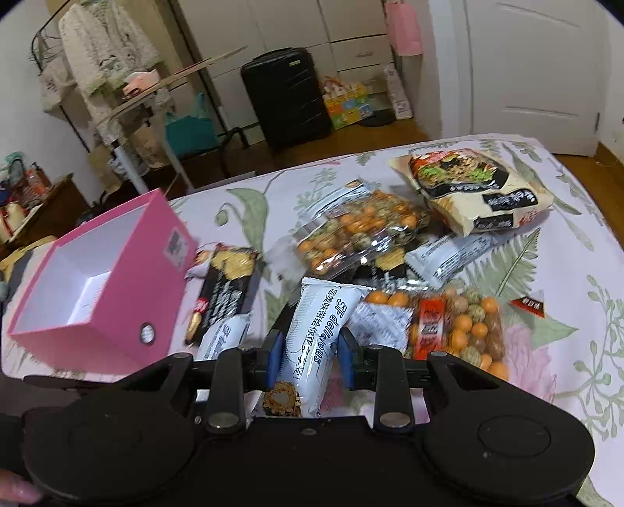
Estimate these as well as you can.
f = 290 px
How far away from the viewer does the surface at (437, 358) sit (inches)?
Close to 3.5 inches.
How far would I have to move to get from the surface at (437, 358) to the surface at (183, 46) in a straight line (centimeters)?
It comes to 190.9 centimeters.
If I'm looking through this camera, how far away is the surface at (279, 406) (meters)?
The depth is 0.121 meters.
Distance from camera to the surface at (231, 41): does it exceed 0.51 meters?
Yes.
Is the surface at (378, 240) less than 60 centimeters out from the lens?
Yes.
